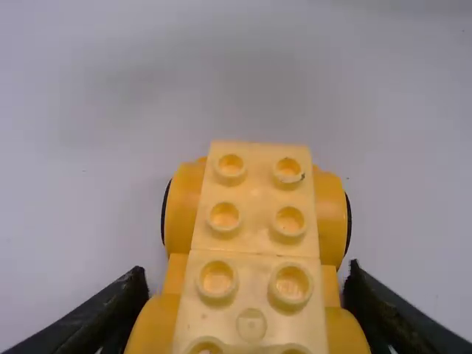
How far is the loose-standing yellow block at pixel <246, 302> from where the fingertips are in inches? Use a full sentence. The straight-line distance between the gripper tips and the loose-standing yellow block at pixel <246, 302> is 1.4 inches.
